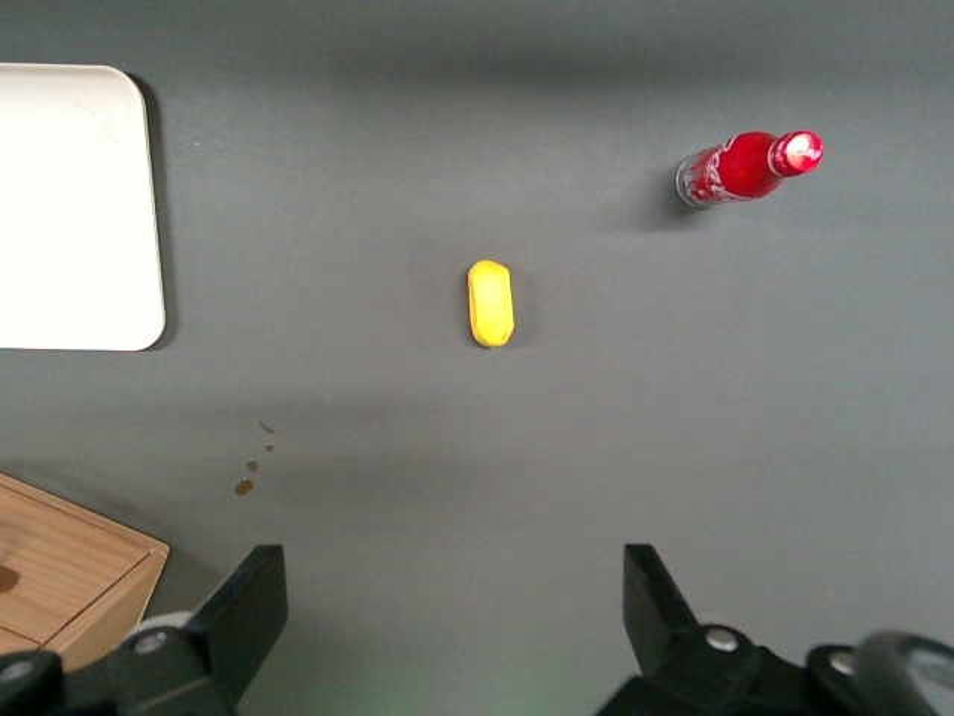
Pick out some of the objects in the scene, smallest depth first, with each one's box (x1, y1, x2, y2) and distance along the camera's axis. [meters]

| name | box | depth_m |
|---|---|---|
| red bottle | [675, 131, 823, 207] | 0.418 |
| wooden box | [0, 473, 168, 670] | 0.528 |
| yellow block | [468, 260, 514, 348] | 0.529 |
| white tray | [0, 64, 165, 351] | 0.566 |

